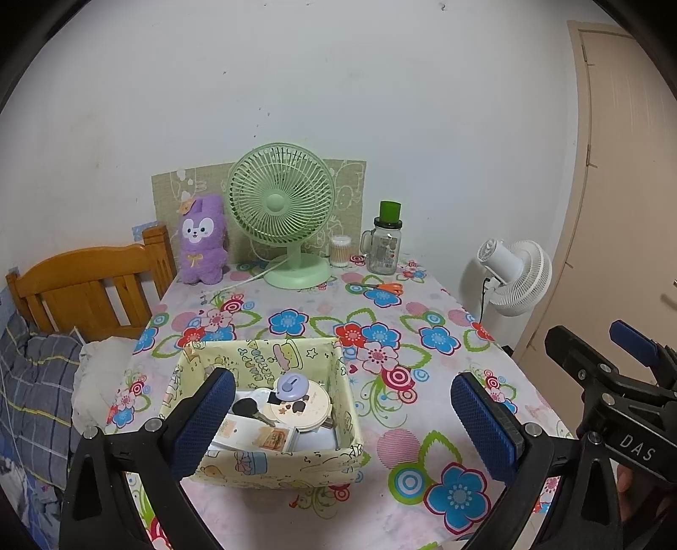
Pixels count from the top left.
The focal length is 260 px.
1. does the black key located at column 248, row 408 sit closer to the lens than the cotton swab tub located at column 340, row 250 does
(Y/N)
Y
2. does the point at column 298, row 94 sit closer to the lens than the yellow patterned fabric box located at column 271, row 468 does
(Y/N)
N
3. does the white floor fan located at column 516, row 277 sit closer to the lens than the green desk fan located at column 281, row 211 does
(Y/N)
N
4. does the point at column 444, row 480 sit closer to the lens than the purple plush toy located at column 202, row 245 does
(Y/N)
Y
